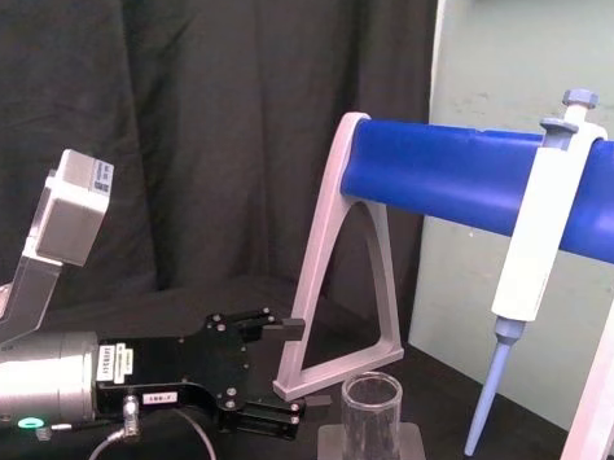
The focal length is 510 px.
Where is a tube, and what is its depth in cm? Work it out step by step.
Location: (372, 394)
Endpoints: (343, 458), (399, 458)
Apparent size = 399 − 343 = 56 px
Physical size ≈ 1.5 cm
Depth = focal length × physical size / apparent size = 510 × 1.5 / 56 = 13.7 cm
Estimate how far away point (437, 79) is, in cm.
90.4
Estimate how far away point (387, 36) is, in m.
0.836
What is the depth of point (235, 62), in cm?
73.5
